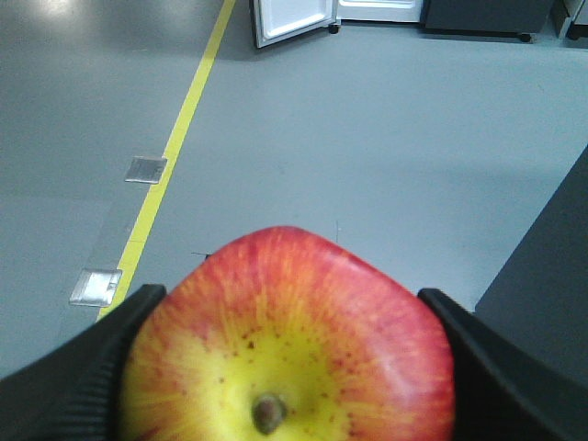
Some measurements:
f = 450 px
true distance the apple @ (294,349) to point (409,375)	0.02 metres
depth offset point (466,175) relative to point (409,375)	1.44 metres
the apple @ (294,349) z distance from camera	0.09 metres
depth at point (47,226)	1.46 metres
foreground pick, point (13,349) vs point (84,111)	point (13,349)
sensor-to-point (73,89) distance	1.88 metres
point (372,322) camera depth	0.09 metres
point (13,349)–point (466,175) distance	1.44 metres
